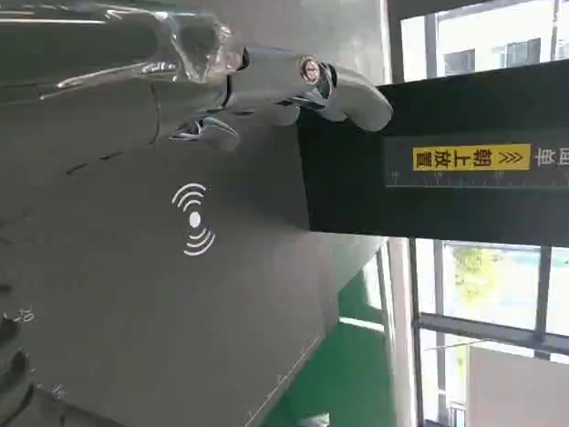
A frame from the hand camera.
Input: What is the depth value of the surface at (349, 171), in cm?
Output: 40.5 centimeters
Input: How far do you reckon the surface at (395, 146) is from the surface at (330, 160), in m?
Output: 0.069 meters
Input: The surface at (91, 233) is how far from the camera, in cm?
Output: 21.8 centimeters
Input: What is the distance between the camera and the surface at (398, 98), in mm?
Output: 357 millimeters
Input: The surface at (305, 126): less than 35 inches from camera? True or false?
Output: true
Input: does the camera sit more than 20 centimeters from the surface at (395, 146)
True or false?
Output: true
